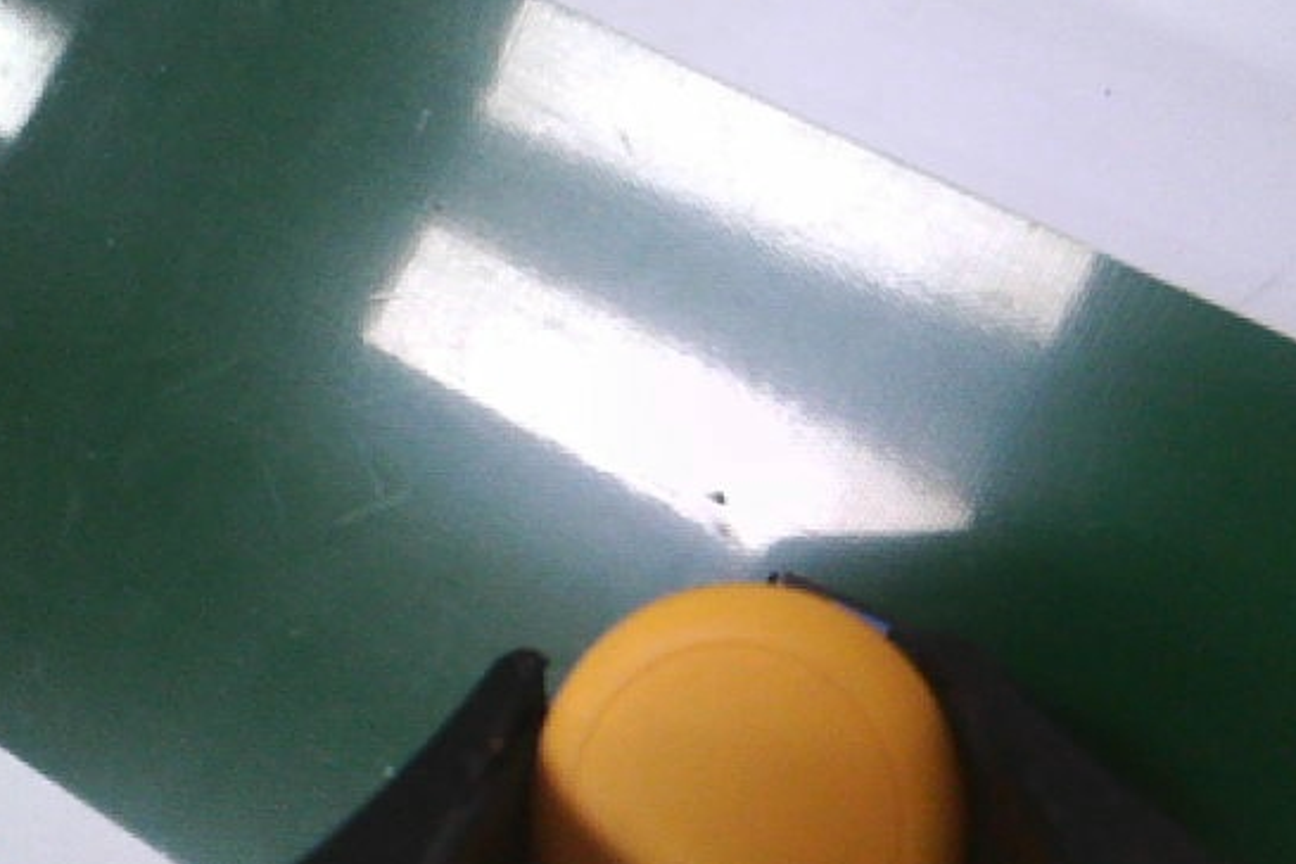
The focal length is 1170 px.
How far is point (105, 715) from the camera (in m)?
0.188
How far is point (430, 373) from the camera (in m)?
0.188
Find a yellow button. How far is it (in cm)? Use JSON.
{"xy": [748, 798], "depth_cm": 9.3}
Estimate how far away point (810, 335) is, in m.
0.180
